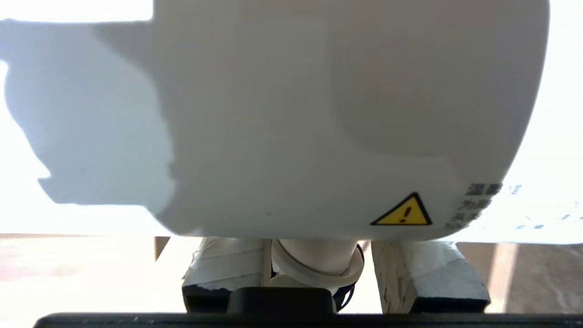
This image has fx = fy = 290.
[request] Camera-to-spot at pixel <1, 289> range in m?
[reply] 0.285
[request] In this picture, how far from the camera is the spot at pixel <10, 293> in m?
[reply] 0.287
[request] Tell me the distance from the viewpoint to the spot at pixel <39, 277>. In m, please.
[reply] 0.289
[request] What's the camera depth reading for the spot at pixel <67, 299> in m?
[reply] 0.297
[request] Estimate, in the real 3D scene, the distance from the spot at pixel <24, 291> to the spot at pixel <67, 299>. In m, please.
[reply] 0.039
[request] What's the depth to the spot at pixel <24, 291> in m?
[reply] 0.289
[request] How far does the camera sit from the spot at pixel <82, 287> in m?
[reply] 0.295
